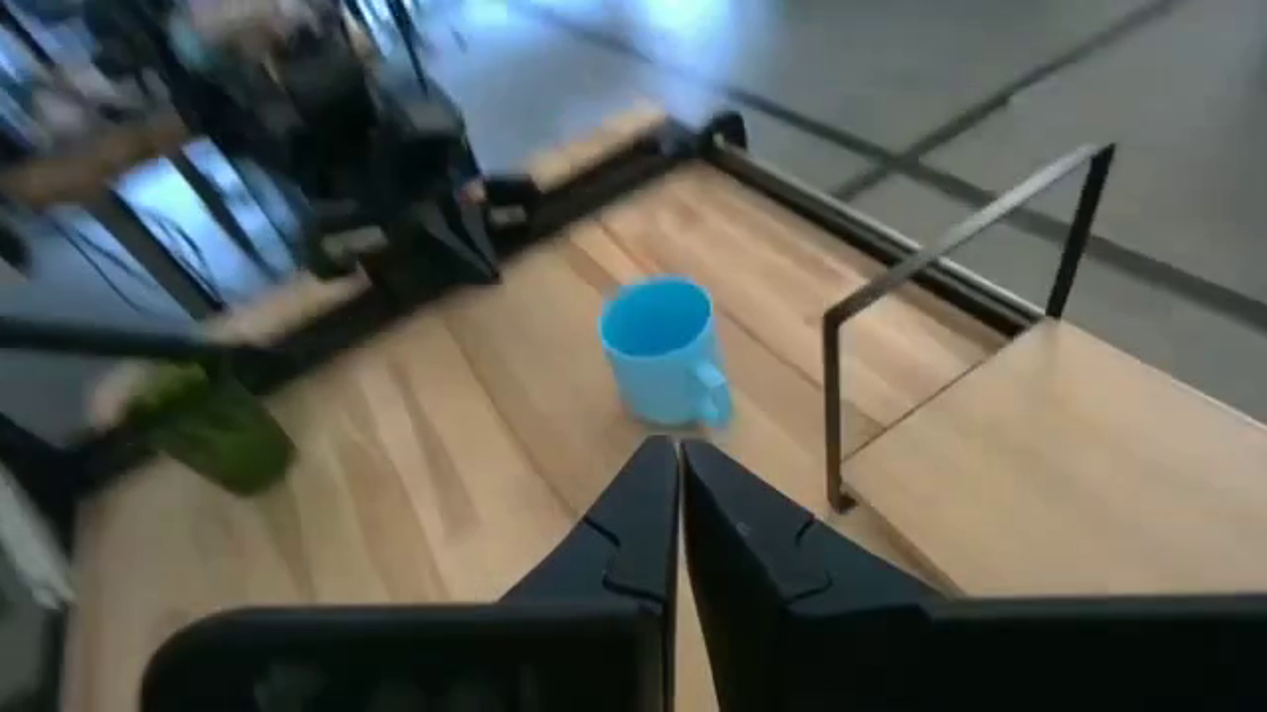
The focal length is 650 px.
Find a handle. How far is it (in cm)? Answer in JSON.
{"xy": [715, 404], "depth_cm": 46.8}
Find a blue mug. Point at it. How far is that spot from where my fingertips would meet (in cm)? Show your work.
Where the fingertips would meet: at (690, 465), depth ≈ 10.9 cm
Blue mug: at (658, 333), depth ≈ 52.9 cm
Ahead = object depth − fingertip depth = 52.9 − 10.9 = 42.0 cm
Right of the fingertips ≈ 1.4 cm
Down from the fingertips ≈ -3.7 cm
Straight-line distance = √(ahead² + right² + down²) = √(42.0² + 1.4² + (-3.7)²) = 42.2 cm
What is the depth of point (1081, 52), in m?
2.285
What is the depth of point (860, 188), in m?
2.066
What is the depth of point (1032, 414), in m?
0.401
